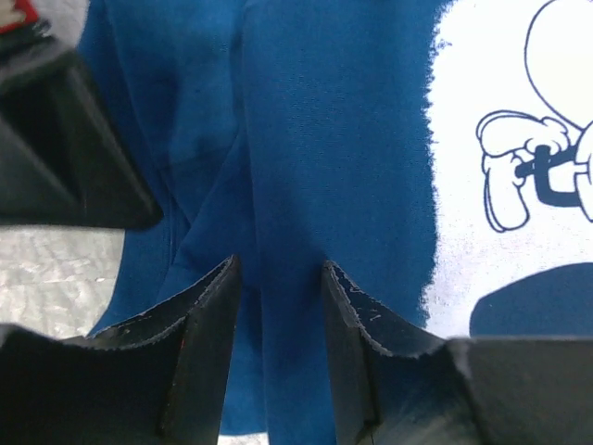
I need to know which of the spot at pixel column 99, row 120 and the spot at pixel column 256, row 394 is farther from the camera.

The spot at pixel column 256, row 394.

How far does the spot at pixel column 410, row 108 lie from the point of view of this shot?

Approximately 150 mm.

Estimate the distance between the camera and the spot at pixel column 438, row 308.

Approximately 154 mm.

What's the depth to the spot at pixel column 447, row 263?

Approximately 152 mm.

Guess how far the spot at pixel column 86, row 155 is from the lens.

Approximately 121 mm.

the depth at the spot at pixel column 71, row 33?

Approximately 168 mm.

